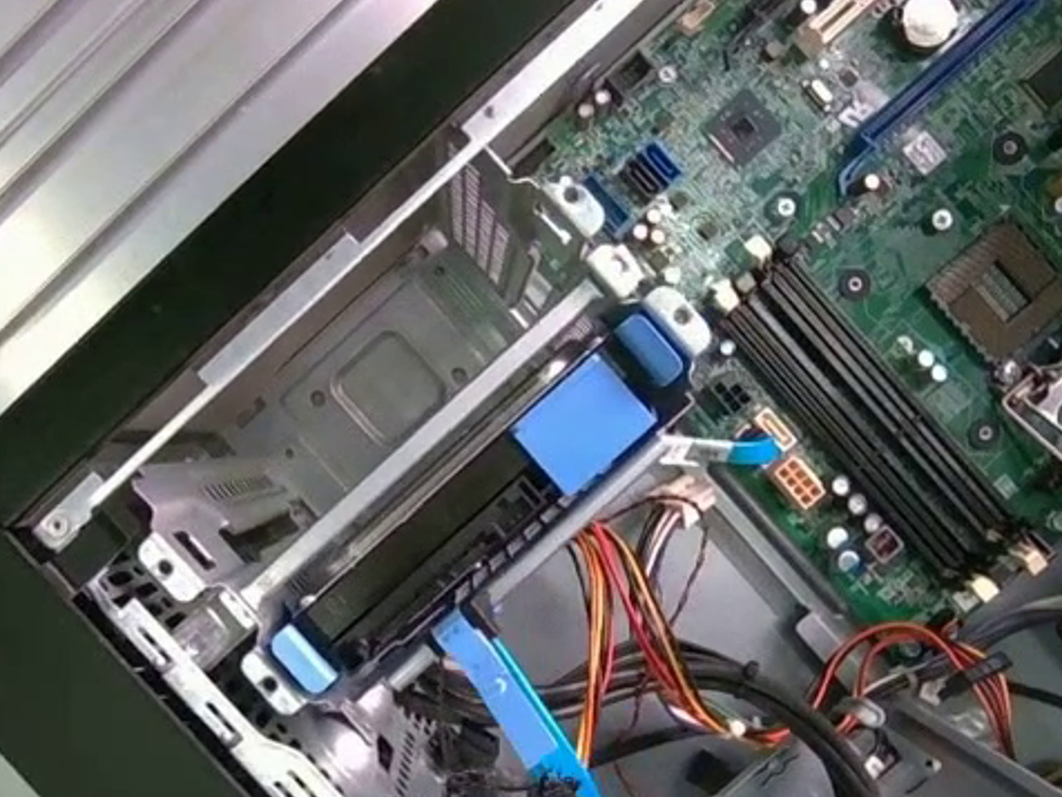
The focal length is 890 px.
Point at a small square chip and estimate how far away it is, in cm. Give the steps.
Position in the image: (741, 132)
Opposite edges: (721, 152), (765, 108)
Size in pixels = sqrt((765 - 721)^2 + (152 - 108)^2) = 62 px
Real size: about 2.3 cm
Distance from the camera = focal length * real size / size in pixels = 890 * 2.3 / 62 = 33.0 cm
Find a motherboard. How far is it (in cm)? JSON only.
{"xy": [875, 150], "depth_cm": 33.1}
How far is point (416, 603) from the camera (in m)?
0.208
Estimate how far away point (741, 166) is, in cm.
33.4
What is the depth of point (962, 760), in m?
0.278
